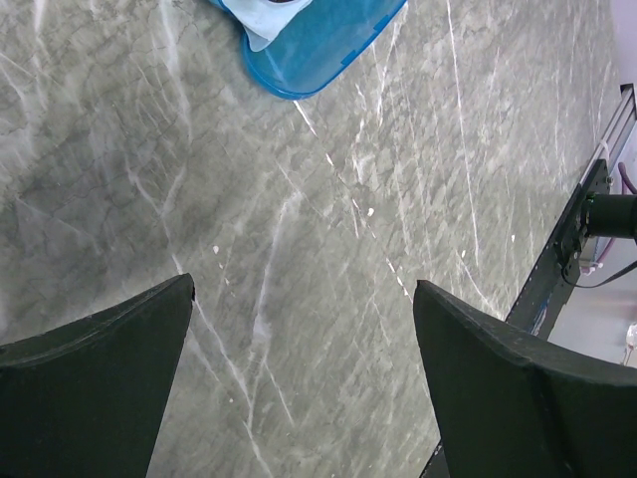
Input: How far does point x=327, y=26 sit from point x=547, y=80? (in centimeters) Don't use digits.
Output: Thirty-six centimetres
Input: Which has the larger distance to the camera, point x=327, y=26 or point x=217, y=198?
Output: Point x=327, y=26
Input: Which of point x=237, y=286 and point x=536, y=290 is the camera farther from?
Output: Point x=536, y=290
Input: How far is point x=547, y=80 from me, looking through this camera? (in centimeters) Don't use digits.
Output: Forty-seven centimetres
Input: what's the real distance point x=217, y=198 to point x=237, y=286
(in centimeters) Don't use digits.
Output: Five centimetres
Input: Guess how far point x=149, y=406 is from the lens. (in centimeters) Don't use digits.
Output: Eleven centimetres
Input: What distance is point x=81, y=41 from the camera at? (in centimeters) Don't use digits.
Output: Seventeen centimetres
